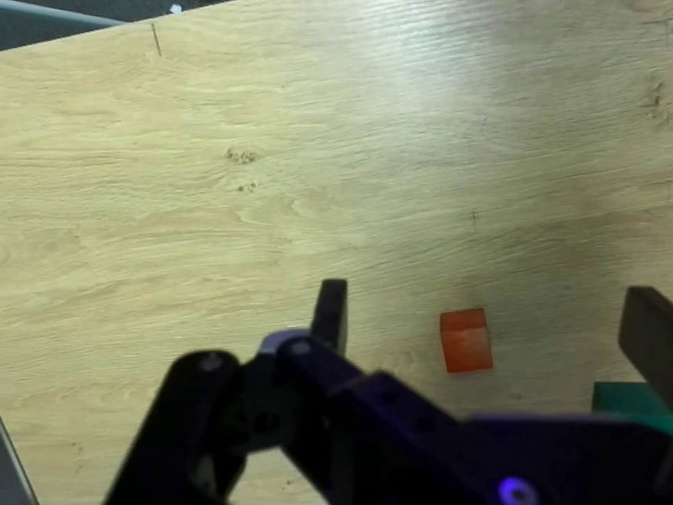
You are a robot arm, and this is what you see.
Q1. How far off is the table at pixel <346, 175> from whoever took this picture? Don't guess: give 'N/A' if it isn't shown.
A1. In this image, the depth of the table at pixel <346, 175> is roughly 0.433 metres.

Q2. From the camera, how far is the surface at <407, 158>?
A2. The surface at <407, 158> lies at roughly 0.419 metres from the camera.

